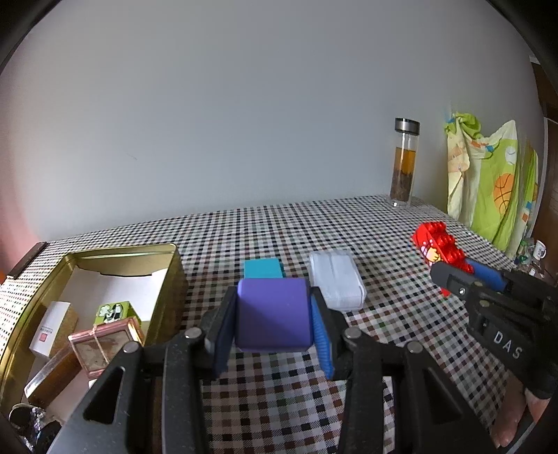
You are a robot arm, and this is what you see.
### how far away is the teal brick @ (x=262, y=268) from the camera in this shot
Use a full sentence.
From the lens, the teal brick @ (x=262, y=268) is about 21.7 centimeters away.

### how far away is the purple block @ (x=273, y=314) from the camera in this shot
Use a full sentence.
From the lens, the purple block @ (x=273, y=314) is about 10.0 centimeters away.

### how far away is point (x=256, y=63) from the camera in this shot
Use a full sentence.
From the lens, point (x=256, y=63) is about 30.7 centimeters away.

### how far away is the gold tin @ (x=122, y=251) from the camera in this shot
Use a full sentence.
From the lens, the gold tin @ (x=122, y=251) is about 21.7 centimeters away.

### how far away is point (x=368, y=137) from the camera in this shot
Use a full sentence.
From the lens, point (x=368, y=137) is about 42.4 centimeters away.

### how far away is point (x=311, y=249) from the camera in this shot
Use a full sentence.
From the lens, point (x=311, y=249) is about 30.1 centimeters away.

